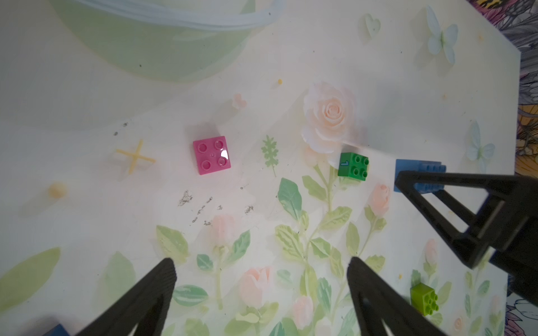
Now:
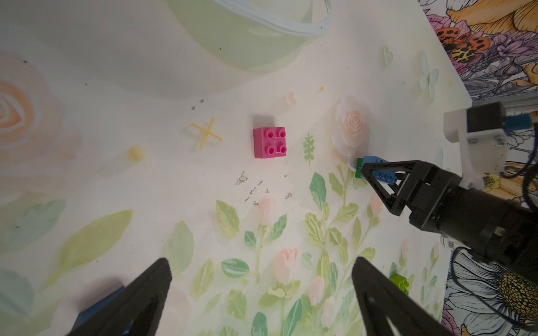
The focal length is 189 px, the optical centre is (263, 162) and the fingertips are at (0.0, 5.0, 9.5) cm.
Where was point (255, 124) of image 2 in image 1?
[195, 137]
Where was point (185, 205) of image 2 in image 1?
[120, 235]
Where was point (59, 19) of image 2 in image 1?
out of view
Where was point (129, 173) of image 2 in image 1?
[52, 211]
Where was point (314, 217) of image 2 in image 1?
[288, 229]
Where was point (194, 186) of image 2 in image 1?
[128, 214]
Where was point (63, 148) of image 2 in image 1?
out of view
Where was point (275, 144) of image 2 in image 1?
[214, 157]
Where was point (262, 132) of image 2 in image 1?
[195, 147]
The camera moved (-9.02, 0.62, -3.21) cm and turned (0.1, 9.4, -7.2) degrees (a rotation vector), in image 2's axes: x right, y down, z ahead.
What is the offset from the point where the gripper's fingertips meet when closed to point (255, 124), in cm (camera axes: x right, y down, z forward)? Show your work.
Match in image 1: (195, 137)
Lens distortion: small
With the camera's turn undone = (195, 137) rotated by (-0.1, -9.4, 7.2) degrees = (162, 124)
Parallax in x = 162 - 255 = -93 px
Pixels from centre = 162 - 263 = -101 px
Depth = (focal length · move right - pixels from centre · move ahead) / parallax = (189 · (-9.02) - (-101) · (-3.21)) / (-93) = (-1704.78 - 324.21) / (-93) = -2028.99 / (-93) = 21.8 cm
Right of the camera ≈ -0.9 cm
Down from the camera ≈ -4.1 cm
From the fingertips = (right, down, depth) - fingertips = (-0.9, -4.1, 21.8) - (0.0, 5.0, 9.5) = (-0.9, -9.1, 12.3) cm
Would the fingertips close on that exact spot? no
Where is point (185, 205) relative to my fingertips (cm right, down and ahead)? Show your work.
Match in image 1: (120, 235)
Lens distortion: small
With the camera's turn undone = (120, 235) rotated by (-0.1, -9.4, 7.2) degrees = (54, 224)
Parallax in x = 54 - 185 = -131 px
Pixels from centre = 54 - 263 = -209 px
Depth = (focal length · move right - pixels from centre · move ahead) / parallax = (189 · (-9.02) - (-209) · (-3.21)) / (-131) = (-1704.78 - 670.89) / (-131) = -2375.67 / (-131) = 18.1 cm
Right of the camera ≈ -7.4 cm
Down from the camera ≈ 3.8 cm
From the fingertips = (right, down, depth) - fingertips = (-7.4, 3.8, 18.1) - (0.0, 5.0, 9.5) = (-7.4, -1.2, 8.6) cm
Would the fingertips close on that exact spot? no
